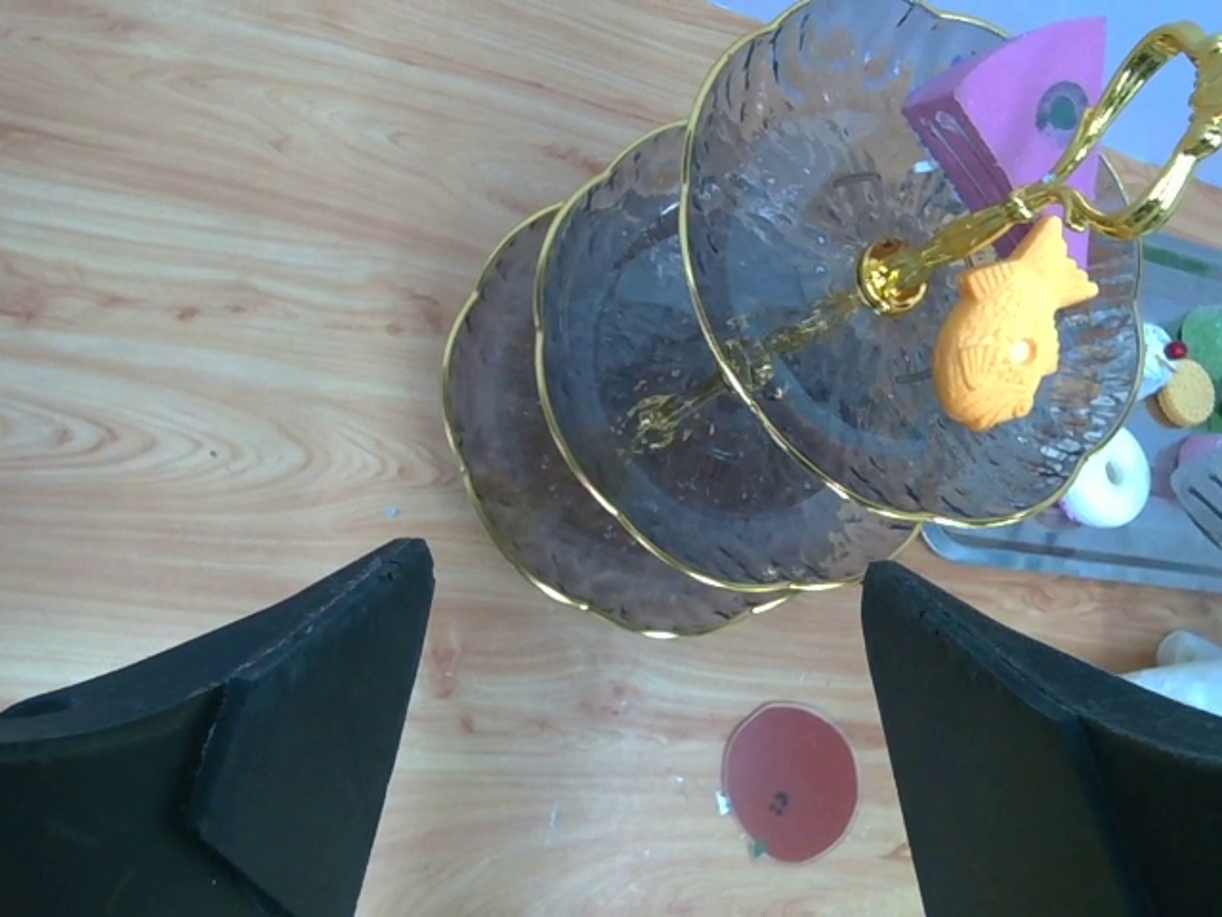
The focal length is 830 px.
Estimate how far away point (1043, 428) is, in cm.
24.5
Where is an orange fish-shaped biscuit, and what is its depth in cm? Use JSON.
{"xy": [995, 354], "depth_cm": 23.6}
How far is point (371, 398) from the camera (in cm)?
41.6
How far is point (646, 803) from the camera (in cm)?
43.0
